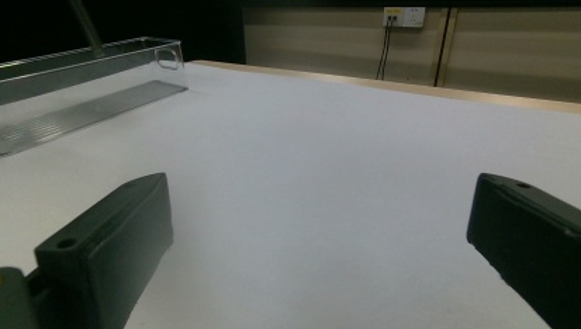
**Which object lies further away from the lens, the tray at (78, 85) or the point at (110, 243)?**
I think the tray at (78, 85).

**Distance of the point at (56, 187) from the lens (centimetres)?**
The depth is 26.8 centimetres.

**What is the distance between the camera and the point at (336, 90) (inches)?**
Looks like 17.2 inches.

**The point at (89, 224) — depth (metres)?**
I'd estimate 0.061 metres.

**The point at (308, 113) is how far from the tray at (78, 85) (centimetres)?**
They're about 27.2 centimetres apart.

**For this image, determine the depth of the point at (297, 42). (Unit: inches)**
Somewhere near 65.1 inches.

